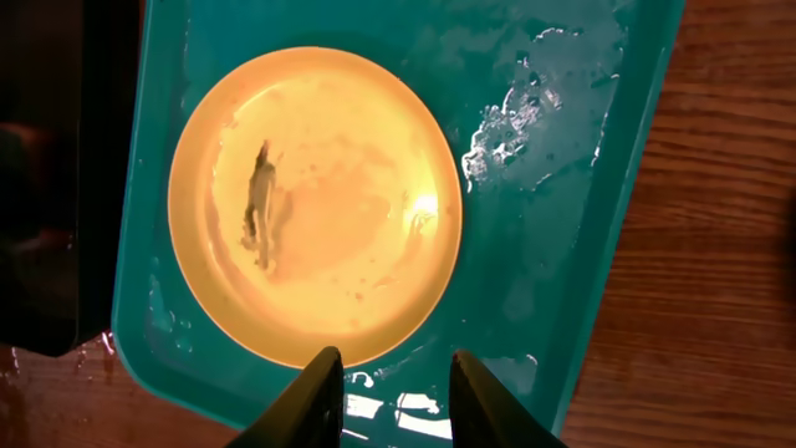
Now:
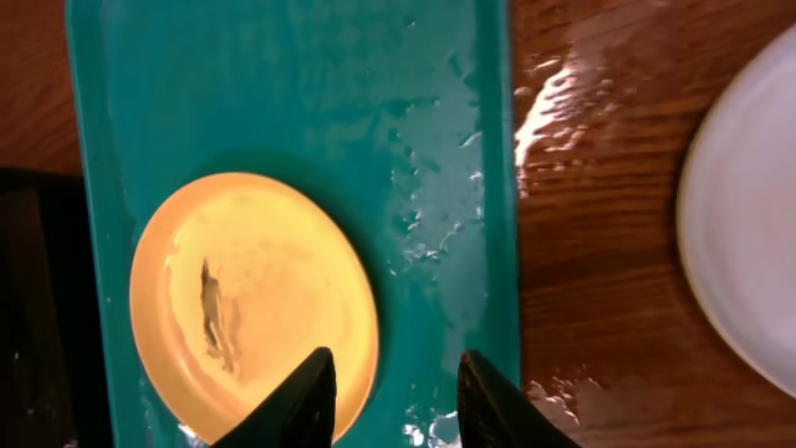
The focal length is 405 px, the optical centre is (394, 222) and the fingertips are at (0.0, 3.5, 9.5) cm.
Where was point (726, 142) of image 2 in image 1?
out of view
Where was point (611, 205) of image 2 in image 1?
[730, 185]
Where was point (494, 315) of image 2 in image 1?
[574, 268]
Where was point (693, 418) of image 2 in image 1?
[742, 407]
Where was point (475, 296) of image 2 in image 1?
[560, 245]
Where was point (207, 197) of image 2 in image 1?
[289, 72]
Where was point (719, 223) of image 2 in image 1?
out of view
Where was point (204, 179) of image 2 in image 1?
[293, 51]
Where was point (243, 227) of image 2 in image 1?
[322, 115]
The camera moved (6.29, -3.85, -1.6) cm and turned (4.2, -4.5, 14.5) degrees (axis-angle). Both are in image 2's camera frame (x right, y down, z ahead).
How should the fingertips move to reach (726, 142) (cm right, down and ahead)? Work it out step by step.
Match in image 1: out of view, so can't triangulate
Depth by eye ≈ 17.2 cm
Right of the camera ≈ 14.3 cm
Down from the camera ≈ -3.4 cm
From the fingertips = (right, down, depth) - fingertips = (14.3, -3.4, 17.2) - (0.0, 3.5, 9.5) = (14.3, -6.9, 7.7) cm
If I closed now, would that point be between the fingertips? no
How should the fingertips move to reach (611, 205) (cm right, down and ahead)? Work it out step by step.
Match in image 1: (730, 185)
Lens distortion: small
Without the rotation = (730, 185) rotated by (-4.2, 4.5, -14.5) degrees = (765, 121)
Parallax in x = 765 - 611 = 154 px
Pixels from centre = 765 - 394 = 371 px
Depth = (focal length × move right - pixels from centre × move ahead) / parallax = (405 × 6.29 - 371 × (-1.6)) / 154 = (2547.45 - (-593.6)) / 154 = 3141.05 / 154 = 20.4 cm
Right of the camera = (x - centre x) × depth / focal length = (611 - 394) × 20.4 / 405 = 10.9 cm
Down from the camera = (y - centre y) × depth / focal length = (205 - 222) × 20.4 / 405 = -0.9 cm
From the fingertips = (right, down, depth) - fingertips = (10.9, -0.9, 20.4) - (0.0, 3.5, 9.5) = (10.9, -4.4, 10.9) cm
If I closed now, would that point be between the fingertips? no
